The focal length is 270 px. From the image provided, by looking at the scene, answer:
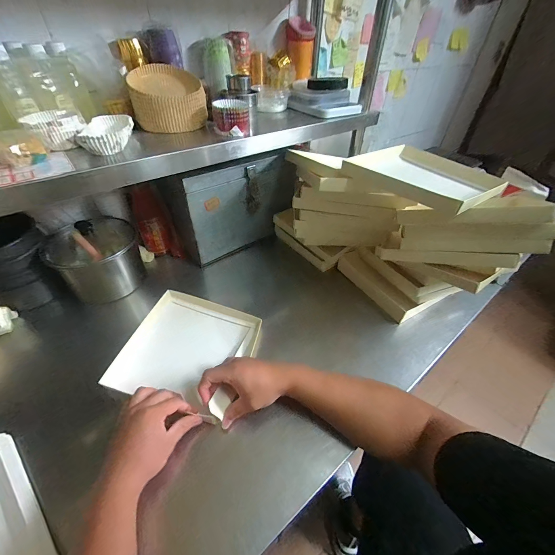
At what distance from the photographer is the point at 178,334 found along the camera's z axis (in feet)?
1.849

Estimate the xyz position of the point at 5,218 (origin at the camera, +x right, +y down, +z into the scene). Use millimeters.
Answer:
(-575, -124, 573)

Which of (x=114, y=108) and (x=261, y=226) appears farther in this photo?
(x=261, y=226)

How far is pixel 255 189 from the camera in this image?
711 mm

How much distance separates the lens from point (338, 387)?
43.4 centimetres

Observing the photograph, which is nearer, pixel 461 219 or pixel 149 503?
pixel 149 503

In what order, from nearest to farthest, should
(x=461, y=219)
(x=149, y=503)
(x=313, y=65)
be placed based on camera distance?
(x=149, y=503) < (x=461, y=219) < (x=313, y=65)

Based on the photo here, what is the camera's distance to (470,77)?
1488 millimetres

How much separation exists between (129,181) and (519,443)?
75.07 inches

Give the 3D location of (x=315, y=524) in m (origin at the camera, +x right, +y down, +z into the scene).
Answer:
(0.131, 0.856, 0.941)

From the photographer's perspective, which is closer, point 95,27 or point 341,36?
point 95,27

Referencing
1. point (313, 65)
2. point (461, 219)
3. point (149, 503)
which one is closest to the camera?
point (149, 503)

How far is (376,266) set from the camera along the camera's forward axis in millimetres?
691

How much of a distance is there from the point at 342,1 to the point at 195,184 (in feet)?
2.566

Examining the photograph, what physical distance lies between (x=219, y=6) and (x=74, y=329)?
86.6 cm

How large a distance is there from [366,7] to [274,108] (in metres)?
0.560

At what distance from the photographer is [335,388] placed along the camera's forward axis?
434mm

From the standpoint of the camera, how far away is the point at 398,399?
0.418 metres

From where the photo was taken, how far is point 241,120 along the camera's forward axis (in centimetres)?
56.3

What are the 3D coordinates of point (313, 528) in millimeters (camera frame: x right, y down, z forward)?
(124, 866, 935)

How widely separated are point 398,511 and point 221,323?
51.3 centimetres

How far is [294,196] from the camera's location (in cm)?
61.3

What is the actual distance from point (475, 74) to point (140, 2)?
5.745 feet
